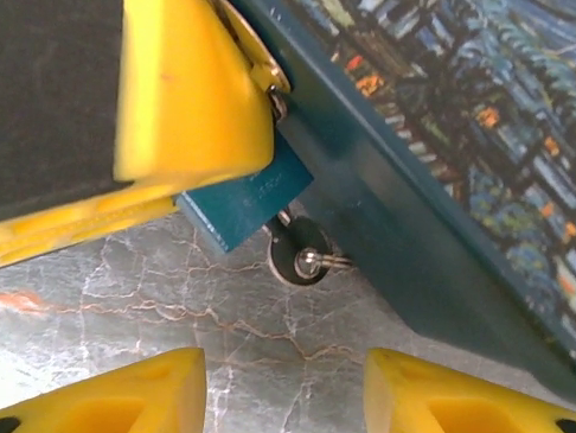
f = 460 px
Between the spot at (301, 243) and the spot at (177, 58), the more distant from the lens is the spot at (301, 243).
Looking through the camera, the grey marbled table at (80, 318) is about 14cm away.
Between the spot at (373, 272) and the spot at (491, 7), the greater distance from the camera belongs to the spot at (373, 272).
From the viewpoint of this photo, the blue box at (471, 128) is 6cm away.
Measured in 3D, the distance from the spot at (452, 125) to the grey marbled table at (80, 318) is 12cm.
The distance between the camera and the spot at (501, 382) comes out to 15cm.
